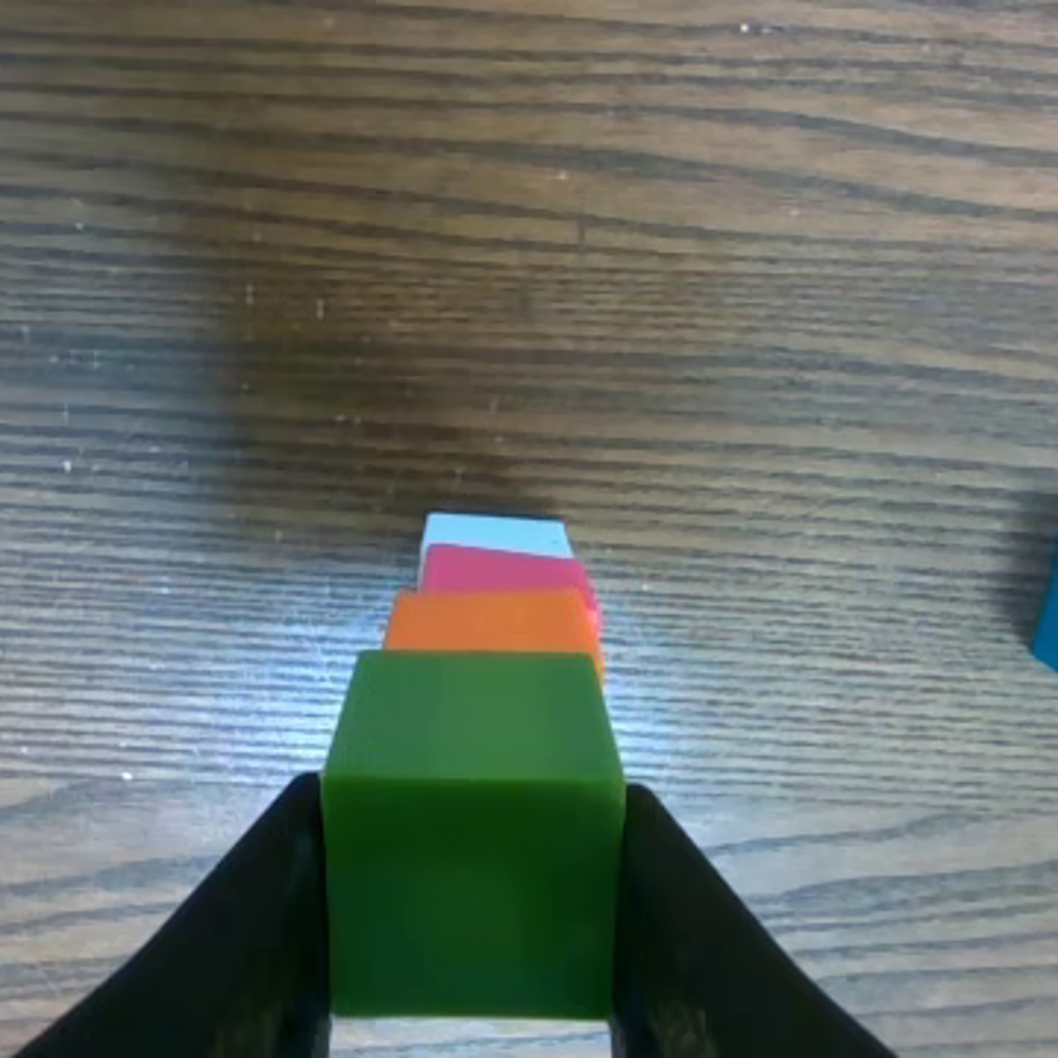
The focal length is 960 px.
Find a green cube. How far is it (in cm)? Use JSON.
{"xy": [474, 789], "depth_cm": 8.2}
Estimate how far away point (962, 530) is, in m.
0.18
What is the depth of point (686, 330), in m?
0.17
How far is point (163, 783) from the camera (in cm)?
19.9
